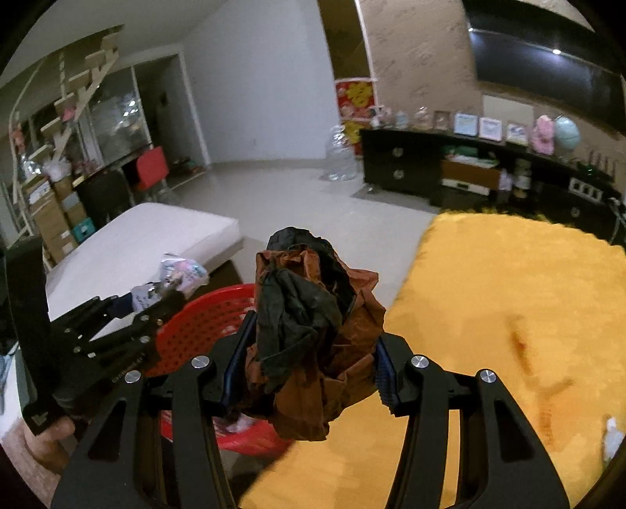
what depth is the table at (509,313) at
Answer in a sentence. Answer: The distance between the lens and the table at (509,313) is 24.1 centimeters.
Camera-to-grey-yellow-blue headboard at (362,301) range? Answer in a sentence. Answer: This image doesn't seem to have a grey-yellow-blue headboard in it.
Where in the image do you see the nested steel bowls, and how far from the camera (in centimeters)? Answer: I can't tell, because I don't see any nested steel bowls.
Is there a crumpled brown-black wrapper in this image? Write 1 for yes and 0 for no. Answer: 1
